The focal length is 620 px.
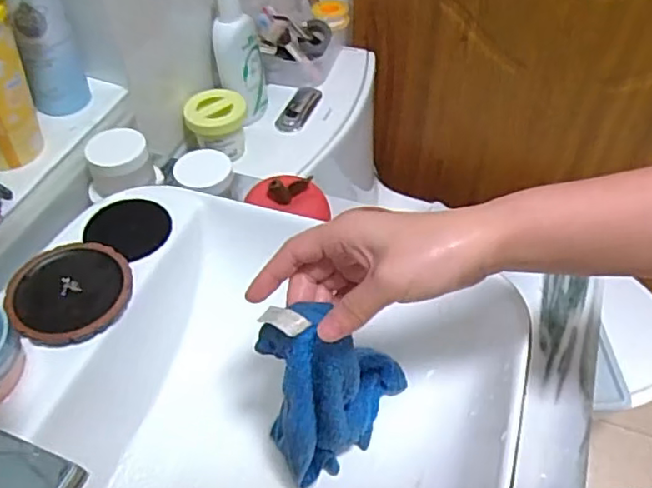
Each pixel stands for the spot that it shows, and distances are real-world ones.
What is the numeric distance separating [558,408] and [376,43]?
0.83 m

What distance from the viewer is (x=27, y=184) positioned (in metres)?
0.60

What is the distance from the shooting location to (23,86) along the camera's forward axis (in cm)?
57.0

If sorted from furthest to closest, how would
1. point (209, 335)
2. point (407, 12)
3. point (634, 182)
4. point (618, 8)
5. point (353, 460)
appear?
point (407, 12)
point (618, 8)
point (209, 335)
point (353, 460)
point (634, 182)

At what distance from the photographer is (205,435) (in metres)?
0.52

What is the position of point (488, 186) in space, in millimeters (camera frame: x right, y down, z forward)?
(338, -121, 1291)

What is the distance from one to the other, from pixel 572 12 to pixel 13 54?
0.84 metres

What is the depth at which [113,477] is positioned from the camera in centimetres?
49.1

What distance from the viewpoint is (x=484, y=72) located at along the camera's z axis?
113.4cm

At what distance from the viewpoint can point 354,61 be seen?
1.05m

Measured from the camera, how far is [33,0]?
576 millimetres

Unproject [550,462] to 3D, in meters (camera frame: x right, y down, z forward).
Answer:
(0.168, 0.164, 0.463)

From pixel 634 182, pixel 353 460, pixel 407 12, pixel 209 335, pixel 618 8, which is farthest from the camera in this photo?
pixel 407 12

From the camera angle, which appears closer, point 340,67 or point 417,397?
point 417,397

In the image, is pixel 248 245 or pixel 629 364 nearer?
pixel 248 245

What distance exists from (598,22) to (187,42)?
65.4cm

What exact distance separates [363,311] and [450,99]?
3.072 feet

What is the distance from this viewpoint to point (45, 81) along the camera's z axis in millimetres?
643

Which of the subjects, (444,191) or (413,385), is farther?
(444,191)

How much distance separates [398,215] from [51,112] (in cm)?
48.9

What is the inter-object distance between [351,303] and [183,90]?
2.190 ft

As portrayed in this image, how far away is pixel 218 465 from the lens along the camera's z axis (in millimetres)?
504

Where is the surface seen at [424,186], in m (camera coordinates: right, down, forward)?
(0.212, -0.123, 1.331)
